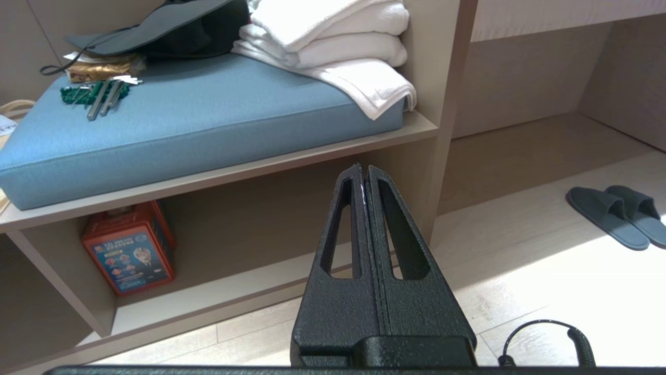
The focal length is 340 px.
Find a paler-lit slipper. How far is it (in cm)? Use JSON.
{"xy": [597, 204], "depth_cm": 107.8}
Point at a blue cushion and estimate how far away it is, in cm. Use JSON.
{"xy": [222, 111], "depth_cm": 60.7}
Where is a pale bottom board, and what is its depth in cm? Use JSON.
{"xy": [533, 266], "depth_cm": 94.7}
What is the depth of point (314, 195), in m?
1.092
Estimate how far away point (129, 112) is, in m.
0.605
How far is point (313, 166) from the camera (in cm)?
120.1
